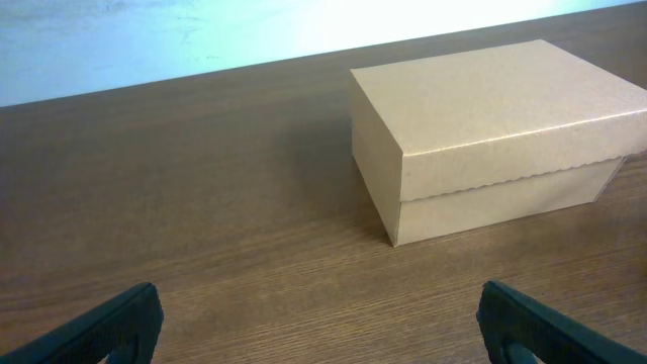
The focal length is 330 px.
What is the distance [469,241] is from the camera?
276mm

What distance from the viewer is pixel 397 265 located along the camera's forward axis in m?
0.266

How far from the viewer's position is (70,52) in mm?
514

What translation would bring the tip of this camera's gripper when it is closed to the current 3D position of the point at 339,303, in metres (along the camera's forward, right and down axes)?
(0.150, 0.013, 0.057)

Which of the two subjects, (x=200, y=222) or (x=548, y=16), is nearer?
(x=200, y=222)

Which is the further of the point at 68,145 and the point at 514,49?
the point at 68,145

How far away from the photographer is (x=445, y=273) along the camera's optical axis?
0.843 ft

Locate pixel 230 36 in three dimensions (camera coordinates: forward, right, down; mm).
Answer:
(549, -156, -245)

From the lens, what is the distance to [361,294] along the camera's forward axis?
25.0 centimetres

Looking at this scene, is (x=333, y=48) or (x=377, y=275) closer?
(x=377, y=275)

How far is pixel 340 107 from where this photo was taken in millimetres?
452

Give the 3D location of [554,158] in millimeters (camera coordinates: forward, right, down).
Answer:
(237, 169, -18)

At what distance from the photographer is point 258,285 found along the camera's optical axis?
10.30 inches

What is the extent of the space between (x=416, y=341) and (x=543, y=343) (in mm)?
170

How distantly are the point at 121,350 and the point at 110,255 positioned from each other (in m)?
0.260

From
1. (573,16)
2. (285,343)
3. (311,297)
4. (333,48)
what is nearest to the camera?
(285,343)

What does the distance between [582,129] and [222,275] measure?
0.290 metres

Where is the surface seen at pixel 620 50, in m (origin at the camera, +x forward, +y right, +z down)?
(0.517, 0.472, -0.211)

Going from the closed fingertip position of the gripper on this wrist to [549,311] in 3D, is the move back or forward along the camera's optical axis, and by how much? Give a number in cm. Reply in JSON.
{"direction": "back", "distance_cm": 2.3}

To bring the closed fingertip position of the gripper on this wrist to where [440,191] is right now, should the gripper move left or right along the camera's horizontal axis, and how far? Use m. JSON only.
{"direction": "right", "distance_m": 0.084}

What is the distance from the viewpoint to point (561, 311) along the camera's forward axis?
228 mm

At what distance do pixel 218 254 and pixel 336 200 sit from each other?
119mm

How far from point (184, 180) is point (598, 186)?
40.3 cm

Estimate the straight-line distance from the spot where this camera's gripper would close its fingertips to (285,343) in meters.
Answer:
0.156

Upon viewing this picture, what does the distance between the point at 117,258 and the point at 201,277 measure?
0.286 ft

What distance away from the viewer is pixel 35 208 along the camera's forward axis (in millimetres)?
350

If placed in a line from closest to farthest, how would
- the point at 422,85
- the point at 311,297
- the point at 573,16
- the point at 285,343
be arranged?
1. the point at 285,343
2. the point at 311,297
3. the point at 422,85
4. the point at 573,16
